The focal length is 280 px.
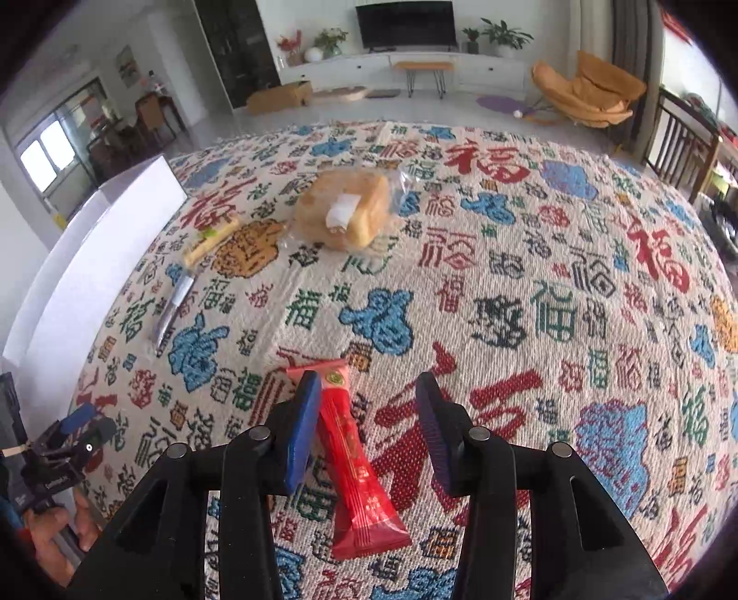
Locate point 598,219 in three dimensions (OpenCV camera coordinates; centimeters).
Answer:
(27.6, -10.2, 24.3)

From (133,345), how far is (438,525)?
1.126 ft

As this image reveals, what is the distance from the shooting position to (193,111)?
2851 millimetres

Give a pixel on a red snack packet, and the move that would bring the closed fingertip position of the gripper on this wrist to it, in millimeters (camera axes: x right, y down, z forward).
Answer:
[355, 461], offset (-6, 48, 9)

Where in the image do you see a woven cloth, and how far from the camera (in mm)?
(530, 277), 216 mm

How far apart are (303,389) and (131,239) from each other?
0.41 metres

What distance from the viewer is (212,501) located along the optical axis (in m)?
0.15

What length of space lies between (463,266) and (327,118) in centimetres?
212.4

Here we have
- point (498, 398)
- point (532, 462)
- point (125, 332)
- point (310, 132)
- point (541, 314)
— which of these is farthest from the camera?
point (310, 132)

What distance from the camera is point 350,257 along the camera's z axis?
0.842 ft

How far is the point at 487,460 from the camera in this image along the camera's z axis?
0.209ft

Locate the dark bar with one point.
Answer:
(173,309)

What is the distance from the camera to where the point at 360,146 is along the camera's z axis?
0.39m

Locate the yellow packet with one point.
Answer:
(212, 239)

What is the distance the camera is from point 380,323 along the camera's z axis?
8.53 inches

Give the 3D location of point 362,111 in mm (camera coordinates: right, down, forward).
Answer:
(-23, -1472, 1803)

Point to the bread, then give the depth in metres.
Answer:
(343, 210), 0.221 metres

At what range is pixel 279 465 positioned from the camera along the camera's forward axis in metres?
0.07

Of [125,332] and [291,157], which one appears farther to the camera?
[291,157]

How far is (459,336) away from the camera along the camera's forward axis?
0.658 ft

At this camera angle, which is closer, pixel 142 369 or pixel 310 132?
pixel 142 369

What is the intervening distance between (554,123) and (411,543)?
232.5 centimetres
